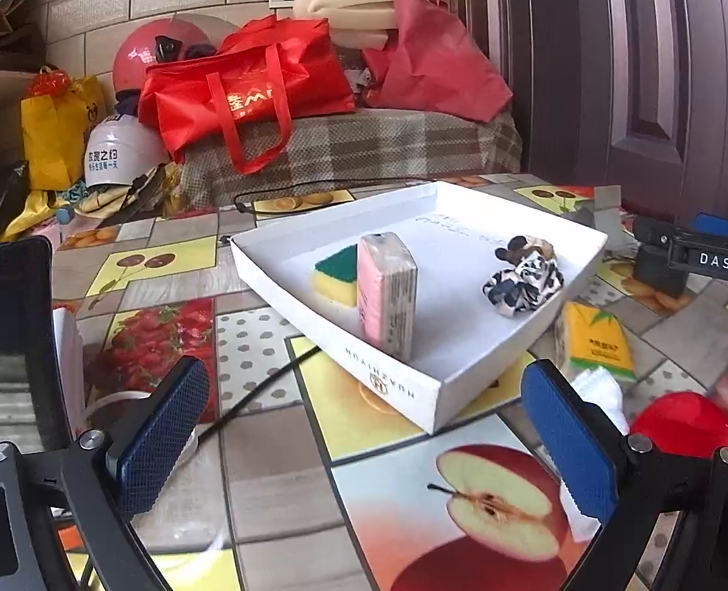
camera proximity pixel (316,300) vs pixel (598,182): Pixel (316,300).
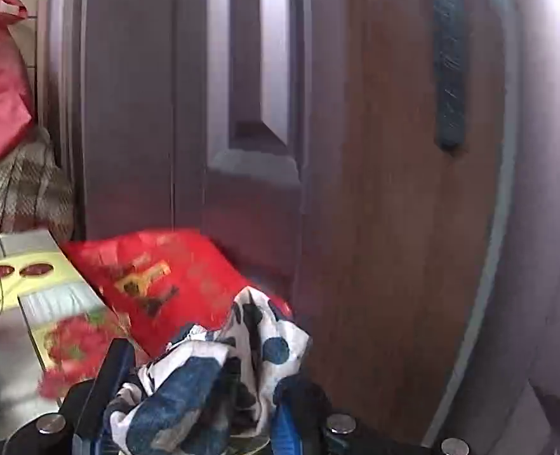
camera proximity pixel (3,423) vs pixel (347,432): Pixel (347,432).
